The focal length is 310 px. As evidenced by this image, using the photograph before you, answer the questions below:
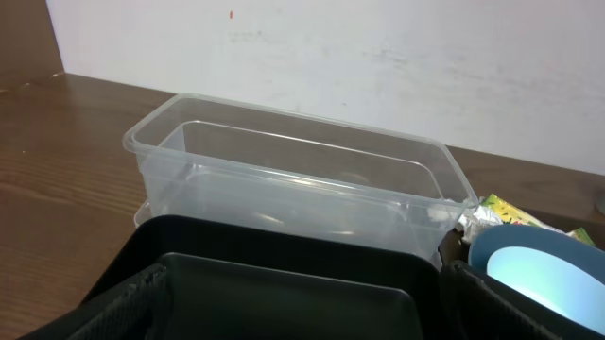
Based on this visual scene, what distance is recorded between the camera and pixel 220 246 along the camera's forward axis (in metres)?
0.29

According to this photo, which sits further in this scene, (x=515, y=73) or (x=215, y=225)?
(x=515, y=73)

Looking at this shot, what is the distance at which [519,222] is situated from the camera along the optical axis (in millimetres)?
398

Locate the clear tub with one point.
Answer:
(294,179)

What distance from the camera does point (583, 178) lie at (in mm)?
579

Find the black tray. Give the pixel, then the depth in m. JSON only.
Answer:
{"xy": [283, 282], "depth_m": 0.287}

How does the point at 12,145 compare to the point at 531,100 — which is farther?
the point at 531,100

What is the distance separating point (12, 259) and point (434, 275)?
37.5cm

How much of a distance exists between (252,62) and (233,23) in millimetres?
75

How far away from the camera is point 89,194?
1.162 feet

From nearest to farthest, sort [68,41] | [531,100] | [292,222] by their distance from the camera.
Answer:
[292,222] < [531,100] < [68,41]

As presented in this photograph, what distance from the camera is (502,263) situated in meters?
0.29

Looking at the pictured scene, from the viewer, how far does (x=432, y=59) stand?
0.54 meters

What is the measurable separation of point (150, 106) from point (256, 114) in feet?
1.01

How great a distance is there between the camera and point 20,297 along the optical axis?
0.24 m

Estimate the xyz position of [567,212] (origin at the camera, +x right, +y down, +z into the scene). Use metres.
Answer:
(0.405, 0.066, 0.468)

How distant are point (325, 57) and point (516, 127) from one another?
38.8 centimetres

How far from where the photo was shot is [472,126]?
1.935 ft

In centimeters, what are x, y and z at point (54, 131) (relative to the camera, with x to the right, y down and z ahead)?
(-37.3, -5.8, 45.3)
